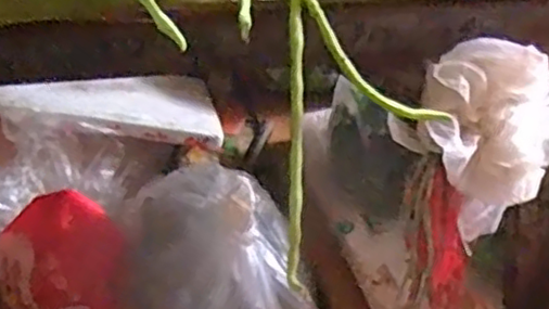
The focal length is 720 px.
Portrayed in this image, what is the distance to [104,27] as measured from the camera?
54.2cm

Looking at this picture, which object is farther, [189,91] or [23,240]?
[189,91]

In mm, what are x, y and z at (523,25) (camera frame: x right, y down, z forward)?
(209, -109, 614)

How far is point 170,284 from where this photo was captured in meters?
0.879

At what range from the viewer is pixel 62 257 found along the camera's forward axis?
3.385ft

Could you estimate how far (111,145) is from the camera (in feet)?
3.848

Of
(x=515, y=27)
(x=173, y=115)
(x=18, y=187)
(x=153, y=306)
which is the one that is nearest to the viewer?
(x=515, y=27)

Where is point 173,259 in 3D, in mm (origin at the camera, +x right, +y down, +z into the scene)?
(-127, 132, 893)

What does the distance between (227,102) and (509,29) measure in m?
0.757

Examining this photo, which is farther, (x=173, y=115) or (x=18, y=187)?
(x=173, y=115)

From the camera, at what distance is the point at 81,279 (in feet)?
3.342

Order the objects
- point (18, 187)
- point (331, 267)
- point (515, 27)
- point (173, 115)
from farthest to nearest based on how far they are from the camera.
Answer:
point (173, 115), point (18, 187), point (331, 267), point (515, 27)

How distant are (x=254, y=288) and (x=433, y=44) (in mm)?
336

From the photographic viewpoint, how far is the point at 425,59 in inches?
24.52

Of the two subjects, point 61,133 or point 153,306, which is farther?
point 61,133

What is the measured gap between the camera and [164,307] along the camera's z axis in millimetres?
867

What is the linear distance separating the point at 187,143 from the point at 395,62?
0.644m

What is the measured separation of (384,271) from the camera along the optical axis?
3.167 feet

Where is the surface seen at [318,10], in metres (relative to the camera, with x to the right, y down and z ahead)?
(0.033, -0.110, 0.547)

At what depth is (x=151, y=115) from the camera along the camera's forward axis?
122.4 cm

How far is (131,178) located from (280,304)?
48.1cm

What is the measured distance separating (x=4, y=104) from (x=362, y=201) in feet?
1.886

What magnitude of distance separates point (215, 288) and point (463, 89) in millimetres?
373
